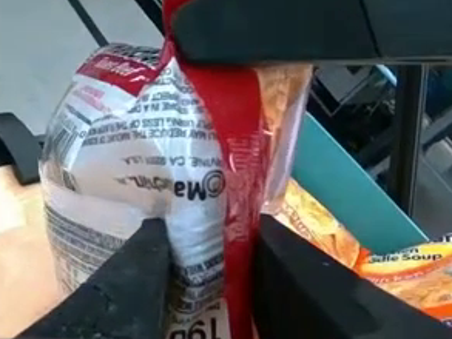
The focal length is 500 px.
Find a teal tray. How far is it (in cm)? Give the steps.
Location: (329, 173)
Edge pixels: (332, 212), (368, 176)
Apparent size = sqrt((368 - 332)**2 + (212 - 176)**2) = 51 px
Real size ~ 4.4 cm
Distance = focal length * real size / apparent size = 500 * 4.4 / 51 = 43.1 cm
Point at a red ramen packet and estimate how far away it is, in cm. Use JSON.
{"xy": [172, 133], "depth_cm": 9.9}
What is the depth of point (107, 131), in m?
0.11
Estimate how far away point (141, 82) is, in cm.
10.6
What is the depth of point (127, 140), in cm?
10.4
